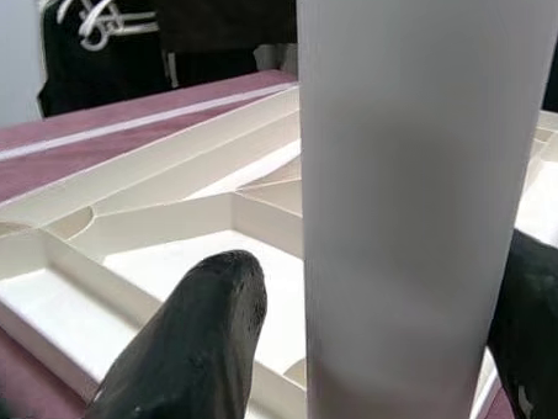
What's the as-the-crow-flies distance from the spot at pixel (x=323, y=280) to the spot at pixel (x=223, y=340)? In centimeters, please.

approximately 1.9 centimeters

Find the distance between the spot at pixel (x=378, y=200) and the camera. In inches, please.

approximately 2.6 inches

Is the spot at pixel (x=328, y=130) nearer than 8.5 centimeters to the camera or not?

yep

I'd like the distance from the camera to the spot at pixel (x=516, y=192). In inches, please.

approximately 2.8 inches

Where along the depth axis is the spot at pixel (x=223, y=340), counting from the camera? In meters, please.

approximately 0.069 meters

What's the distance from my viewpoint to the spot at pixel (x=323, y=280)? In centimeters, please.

approximately 7.9 centimeters

